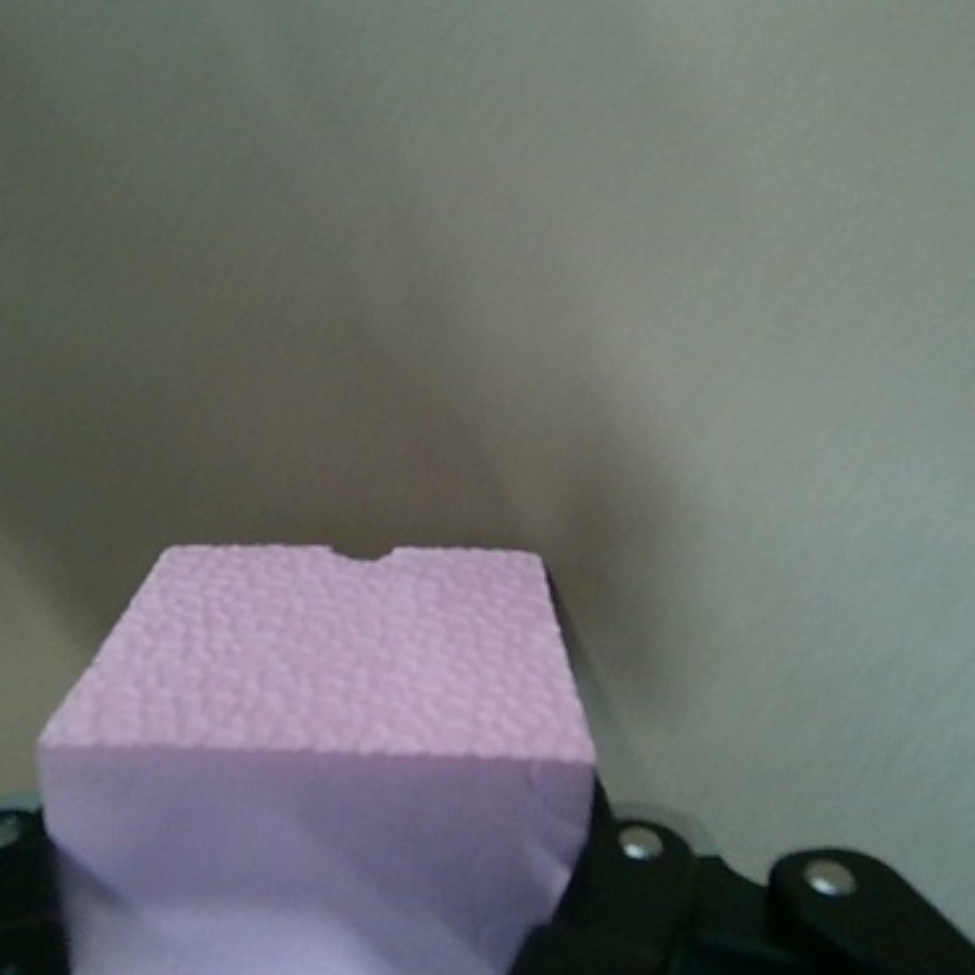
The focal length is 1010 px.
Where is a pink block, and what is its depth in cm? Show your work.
Position in the image: (316, 762)
Edges: (43, 779), (593, 779)
Size in pixels = 593 - 43 = 550 px
True size: about 5.9 cm
Distance from the camera = focal length * true size / size in pixels = 1010 * 5.9 / 550 = 10.8 cm
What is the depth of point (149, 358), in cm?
17.2
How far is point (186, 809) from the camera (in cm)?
10.8
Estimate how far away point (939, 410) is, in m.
0.149
